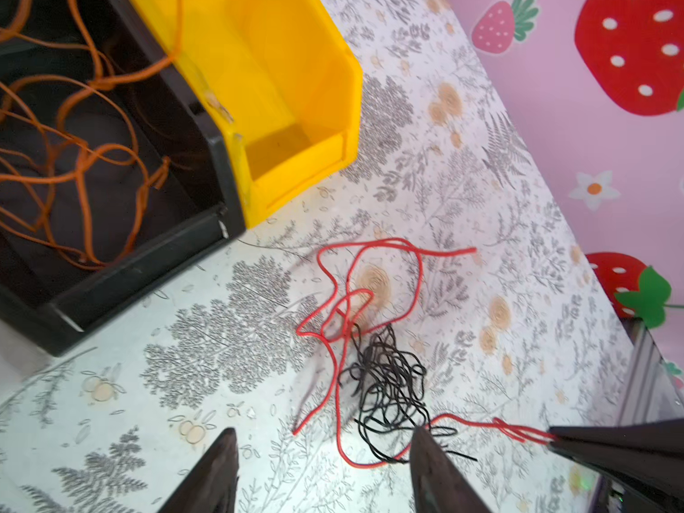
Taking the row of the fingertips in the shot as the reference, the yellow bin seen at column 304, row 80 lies above it.
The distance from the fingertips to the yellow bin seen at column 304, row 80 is 252 mm.
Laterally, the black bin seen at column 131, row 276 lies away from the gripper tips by 104 mm left.
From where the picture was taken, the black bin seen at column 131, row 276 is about 164 mm away.
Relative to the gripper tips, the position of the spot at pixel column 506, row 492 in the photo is lower.
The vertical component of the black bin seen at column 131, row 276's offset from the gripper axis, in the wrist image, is 11 mm up.
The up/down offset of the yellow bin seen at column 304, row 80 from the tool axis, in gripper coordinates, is 107 mm up.
